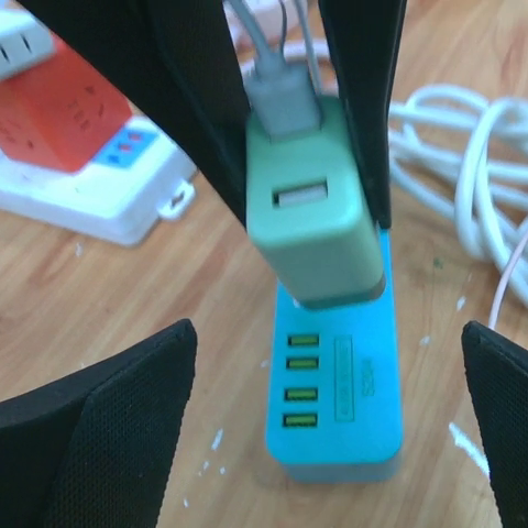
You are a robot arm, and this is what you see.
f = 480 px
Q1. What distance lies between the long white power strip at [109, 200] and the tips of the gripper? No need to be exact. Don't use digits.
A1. Seventeen centimetres.

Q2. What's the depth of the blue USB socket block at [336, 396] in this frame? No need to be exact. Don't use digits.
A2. Seventeen centimetres.

